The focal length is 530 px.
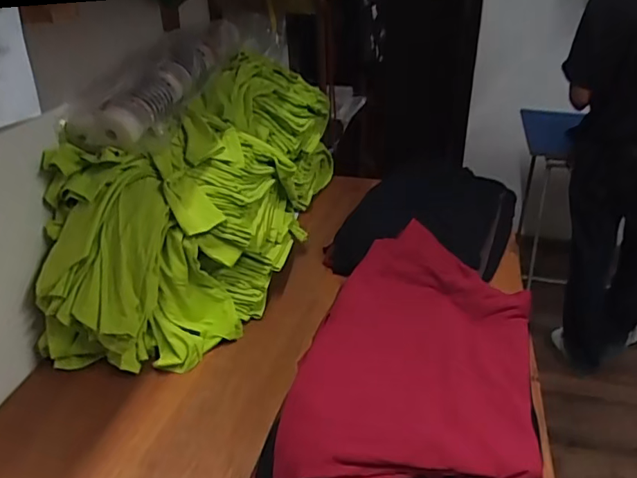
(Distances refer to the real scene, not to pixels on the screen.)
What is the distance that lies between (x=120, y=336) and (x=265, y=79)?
0.68 meters

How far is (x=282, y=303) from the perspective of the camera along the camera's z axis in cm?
111.3

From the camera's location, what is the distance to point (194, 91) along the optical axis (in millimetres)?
1153

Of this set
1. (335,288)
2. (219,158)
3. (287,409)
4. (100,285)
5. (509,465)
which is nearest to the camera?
(509,465)

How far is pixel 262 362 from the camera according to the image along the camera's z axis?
0.99 m

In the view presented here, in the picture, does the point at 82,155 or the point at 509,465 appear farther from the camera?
the point at 82,155

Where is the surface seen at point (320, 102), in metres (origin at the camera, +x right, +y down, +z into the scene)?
(0.005, -0.344, 1.347)

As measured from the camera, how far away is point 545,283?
2236 mm

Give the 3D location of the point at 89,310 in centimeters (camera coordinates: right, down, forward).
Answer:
(-37.5, 11.7, 90.7)

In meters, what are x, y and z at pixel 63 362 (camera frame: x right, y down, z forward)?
(-0.452, 0.220, 0.983)

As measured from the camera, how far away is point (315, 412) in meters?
0.74

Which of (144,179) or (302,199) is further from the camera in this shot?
(302,199)

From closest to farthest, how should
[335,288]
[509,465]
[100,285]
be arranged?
[509,465], [100,285], [335,288]

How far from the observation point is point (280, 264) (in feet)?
3.69

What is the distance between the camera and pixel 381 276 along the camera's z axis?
3.300 feet

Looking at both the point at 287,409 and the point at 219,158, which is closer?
the point at 287,409

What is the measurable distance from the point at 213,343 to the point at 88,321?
0.740 ft

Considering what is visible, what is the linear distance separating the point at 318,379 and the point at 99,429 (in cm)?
37.3

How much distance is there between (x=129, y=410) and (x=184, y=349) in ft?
0.42

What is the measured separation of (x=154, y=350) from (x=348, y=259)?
1.536ft

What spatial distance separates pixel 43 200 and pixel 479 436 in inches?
32.01

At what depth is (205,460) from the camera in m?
0.82

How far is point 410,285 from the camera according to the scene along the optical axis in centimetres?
100.6
